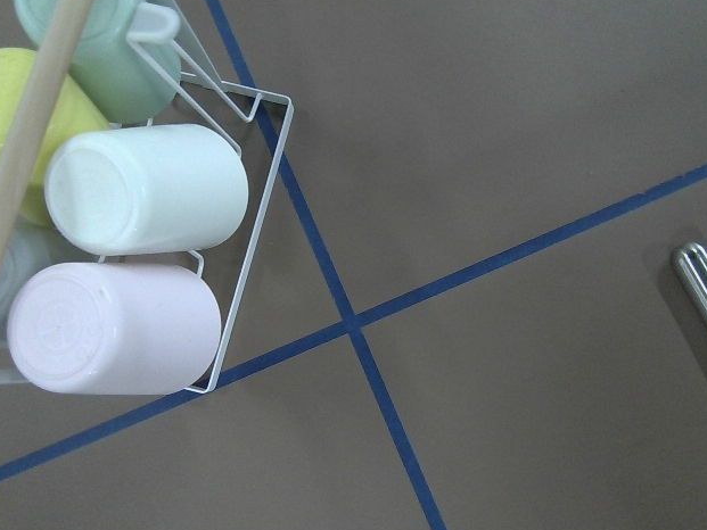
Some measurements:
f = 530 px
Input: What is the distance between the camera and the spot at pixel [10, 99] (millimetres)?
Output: Roughly 246 millimetres.
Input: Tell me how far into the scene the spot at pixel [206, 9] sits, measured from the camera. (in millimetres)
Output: Approximately 427 millimetres.
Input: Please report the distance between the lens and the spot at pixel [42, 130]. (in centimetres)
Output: I'd estimate 23.7 centimetres.
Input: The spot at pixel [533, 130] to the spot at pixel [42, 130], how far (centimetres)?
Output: Roughly 32.1 centimetres in a straight line.
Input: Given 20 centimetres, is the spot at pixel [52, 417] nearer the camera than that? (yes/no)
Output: no
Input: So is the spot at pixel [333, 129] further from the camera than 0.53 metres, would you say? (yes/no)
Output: no
